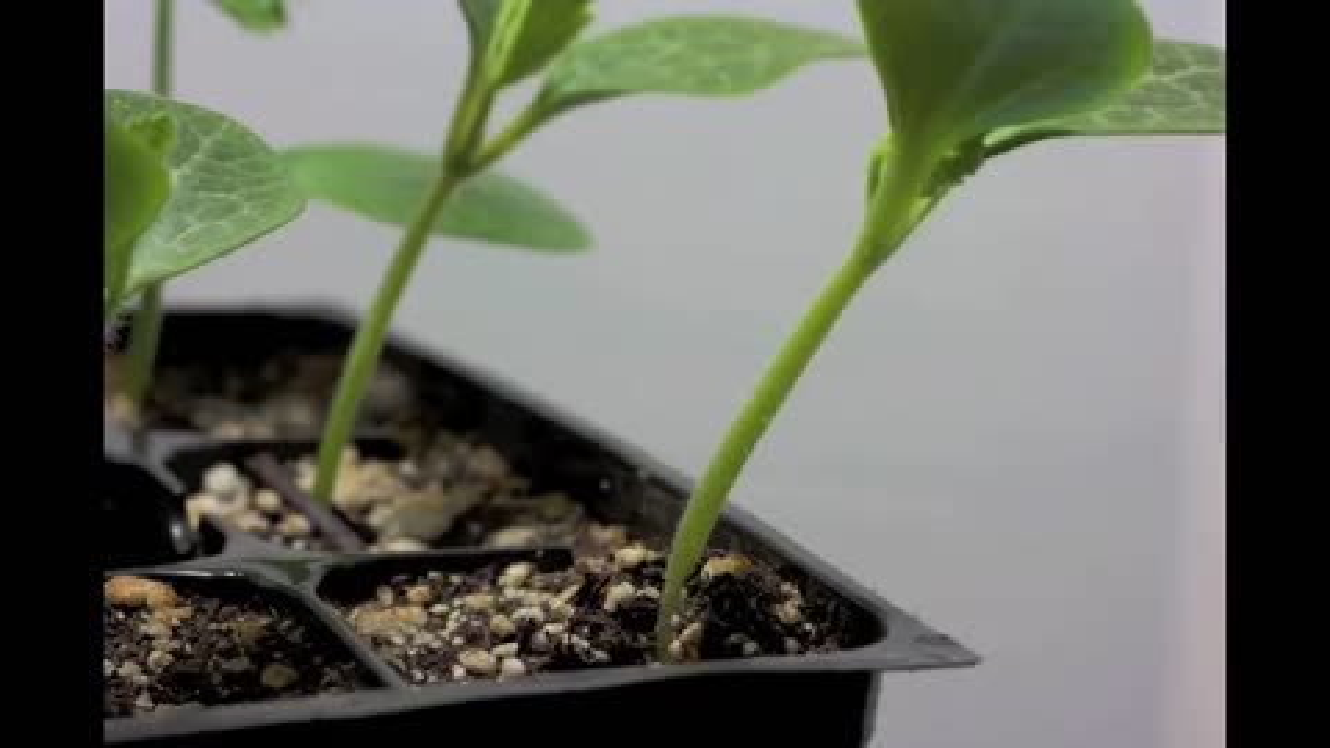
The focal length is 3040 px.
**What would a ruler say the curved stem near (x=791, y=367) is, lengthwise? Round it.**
About 5 centimetres

